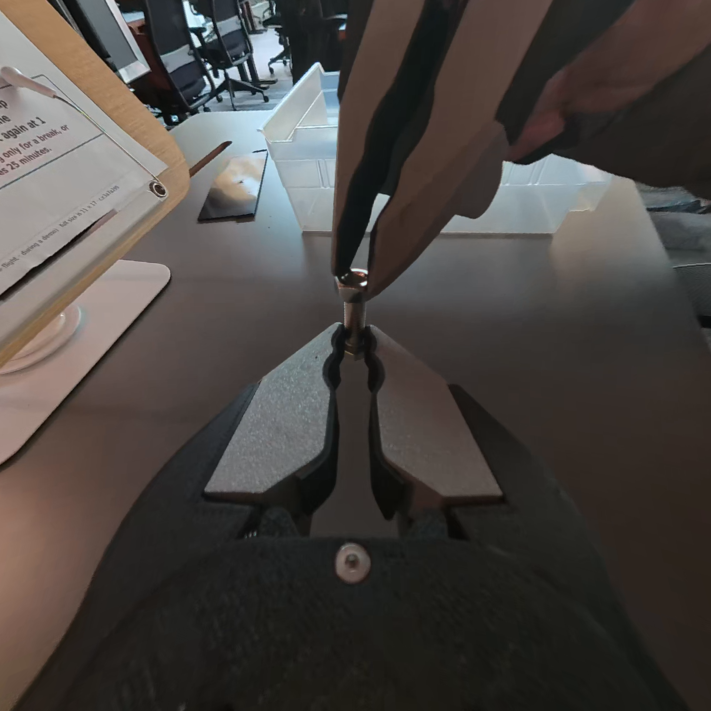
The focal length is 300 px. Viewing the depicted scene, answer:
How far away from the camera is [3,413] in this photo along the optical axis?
0.229 m

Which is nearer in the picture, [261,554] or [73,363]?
[261,554]

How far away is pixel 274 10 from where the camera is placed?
4114 millimetres

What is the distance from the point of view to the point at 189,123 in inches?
24.22

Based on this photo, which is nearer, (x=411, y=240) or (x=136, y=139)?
(x=411, y=240)

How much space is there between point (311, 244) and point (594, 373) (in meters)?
0.279

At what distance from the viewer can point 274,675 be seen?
39 millimetres

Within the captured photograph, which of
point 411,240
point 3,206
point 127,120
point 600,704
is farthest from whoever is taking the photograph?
point 127,120

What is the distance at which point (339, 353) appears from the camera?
129 millimetres

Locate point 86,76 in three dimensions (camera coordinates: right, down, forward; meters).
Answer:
(-0.203, -0.210, 0.225)

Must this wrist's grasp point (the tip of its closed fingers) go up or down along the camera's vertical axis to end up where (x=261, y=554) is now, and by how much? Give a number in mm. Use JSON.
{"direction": "down", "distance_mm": 49}

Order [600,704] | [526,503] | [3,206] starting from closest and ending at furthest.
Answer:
1. [600,704]
2. [526,503]
3. [3,206]

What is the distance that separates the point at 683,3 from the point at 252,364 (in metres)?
0.267

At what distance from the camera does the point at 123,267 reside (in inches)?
12.86

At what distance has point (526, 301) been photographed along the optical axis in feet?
0.820

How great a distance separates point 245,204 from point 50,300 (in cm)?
27.2

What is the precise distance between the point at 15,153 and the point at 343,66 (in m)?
0.216

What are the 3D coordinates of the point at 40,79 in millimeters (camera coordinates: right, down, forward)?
(-213, -187, 202)

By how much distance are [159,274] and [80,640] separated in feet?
1.118

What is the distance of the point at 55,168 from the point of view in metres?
0.197

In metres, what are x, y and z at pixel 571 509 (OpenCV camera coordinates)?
(0.045, 0.032, 0.062)

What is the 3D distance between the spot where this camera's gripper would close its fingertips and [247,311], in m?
0.159

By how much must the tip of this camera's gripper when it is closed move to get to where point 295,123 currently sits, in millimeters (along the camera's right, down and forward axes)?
(-63, -231, 164)

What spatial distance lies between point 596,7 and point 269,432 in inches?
5.15

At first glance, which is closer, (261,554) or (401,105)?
(261,554)

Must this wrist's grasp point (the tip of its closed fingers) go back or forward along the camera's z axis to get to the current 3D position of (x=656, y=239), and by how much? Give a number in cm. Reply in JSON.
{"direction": "forward", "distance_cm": 12.7}

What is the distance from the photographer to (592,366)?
20.9cm
